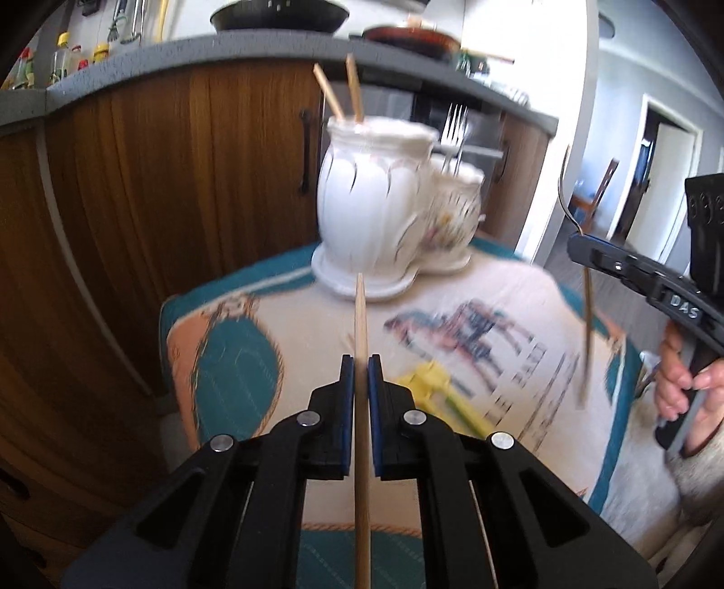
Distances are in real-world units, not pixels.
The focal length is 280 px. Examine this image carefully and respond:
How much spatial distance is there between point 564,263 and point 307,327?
2096mm

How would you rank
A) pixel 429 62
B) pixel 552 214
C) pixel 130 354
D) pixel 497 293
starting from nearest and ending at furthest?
1. pixel 497 293
2. pixel 429 62
3. pixel 130 354
4. pixel 552 214

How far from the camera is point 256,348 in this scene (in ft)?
0.655

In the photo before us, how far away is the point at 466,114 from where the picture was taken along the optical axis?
1.814 feet

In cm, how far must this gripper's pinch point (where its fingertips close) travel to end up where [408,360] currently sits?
9.2

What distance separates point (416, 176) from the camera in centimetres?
18.3

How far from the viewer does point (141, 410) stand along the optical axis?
17.17 inches

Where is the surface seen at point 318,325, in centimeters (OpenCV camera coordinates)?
(-3.3, 2.3, 22.9)

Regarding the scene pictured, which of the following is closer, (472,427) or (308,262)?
(472,427)

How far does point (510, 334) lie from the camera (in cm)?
24.2

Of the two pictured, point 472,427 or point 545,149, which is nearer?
point 472,427

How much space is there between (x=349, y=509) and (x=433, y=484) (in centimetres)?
10.3

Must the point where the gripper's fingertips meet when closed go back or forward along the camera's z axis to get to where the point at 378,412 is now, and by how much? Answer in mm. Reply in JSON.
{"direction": "back", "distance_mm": 46}

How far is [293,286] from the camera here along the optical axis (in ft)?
0.859

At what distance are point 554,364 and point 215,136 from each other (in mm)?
519

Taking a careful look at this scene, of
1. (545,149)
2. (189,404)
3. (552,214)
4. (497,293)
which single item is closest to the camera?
(189,404)

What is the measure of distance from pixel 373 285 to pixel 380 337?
4.6 cm

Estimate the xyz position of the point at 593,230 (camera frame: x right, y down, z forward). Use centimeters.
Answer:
(276.4, -78.6, 232.6)

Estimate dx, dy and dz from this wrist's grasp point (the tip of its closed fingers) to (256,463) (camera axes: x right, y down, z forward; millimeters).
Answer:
(-28, 11, -67)

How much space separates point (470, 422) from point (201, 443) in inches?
7.10

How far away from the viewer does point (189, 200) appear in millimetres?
366

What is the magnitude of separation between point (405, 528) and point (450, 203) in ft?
0.825

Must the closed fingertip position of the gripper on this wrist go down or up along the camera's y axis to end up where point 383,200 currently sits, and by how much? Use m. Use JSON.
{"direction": "up", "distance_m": 0.101}

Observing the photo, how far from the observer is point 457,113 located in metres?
0.547

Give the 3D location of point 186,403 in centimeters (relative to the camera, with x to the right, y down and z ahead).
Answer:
(-12.4, 7.7, 16.3)

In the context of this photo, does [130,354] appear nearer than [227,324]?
No

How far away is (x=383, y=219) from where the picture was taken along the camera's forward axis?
192mm
